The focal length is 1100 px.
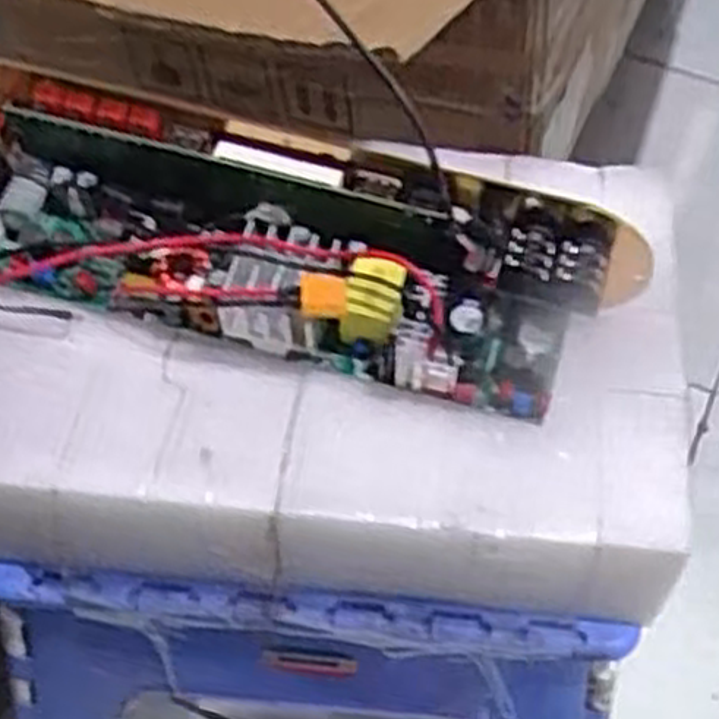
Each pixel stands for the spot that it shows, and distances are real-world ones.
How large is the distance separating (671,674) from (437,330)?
382 millimetres

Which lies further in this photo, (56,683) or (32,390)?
(56,683)

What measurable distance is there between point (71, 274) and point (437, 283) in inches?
5.99

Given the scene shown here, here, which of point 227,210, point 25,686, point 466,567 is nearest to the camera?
point 466,567

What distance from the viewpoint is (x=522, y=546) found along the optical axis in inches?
15.75

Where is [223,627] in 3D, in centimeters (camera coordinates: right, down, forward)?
(-5.6, 11.1, 45.2)

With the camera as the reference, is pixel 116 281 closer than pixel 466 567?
No

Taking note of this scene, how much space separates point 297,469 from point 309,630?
3.10 inches

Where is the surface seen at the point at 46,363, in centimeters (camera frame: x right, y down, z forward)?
(-12.2, 0.3, 44.7)

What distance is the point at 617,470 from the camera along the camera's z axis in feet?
1.379

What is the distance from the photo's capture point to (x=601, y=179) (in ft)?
1.723

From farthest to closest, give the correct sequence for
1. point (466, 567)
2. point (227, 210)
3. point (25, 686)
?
point (25, 686) → point (227, 210) → point (466, 567)

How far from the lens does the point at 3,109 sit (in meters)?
0.466

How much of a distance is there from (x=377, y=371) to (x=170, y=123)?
0.127m

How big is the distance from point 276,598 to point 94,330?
0.131m

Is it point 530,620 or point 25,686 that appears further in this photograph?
point 25,686

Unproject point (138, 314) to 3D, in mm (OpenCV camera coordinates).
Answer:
(-90, -18, 463)

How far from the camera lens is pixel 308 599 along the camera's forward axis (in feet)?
1.464

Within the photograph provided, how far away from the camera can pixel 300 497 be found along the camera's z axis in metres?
0.405

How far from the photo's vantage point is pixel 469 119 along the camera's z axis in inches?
28.21

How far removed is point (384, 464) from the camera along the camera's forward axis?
416 millimetres

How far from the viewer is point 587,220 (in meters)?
0.426

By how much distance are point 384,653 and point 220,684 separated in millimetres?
86
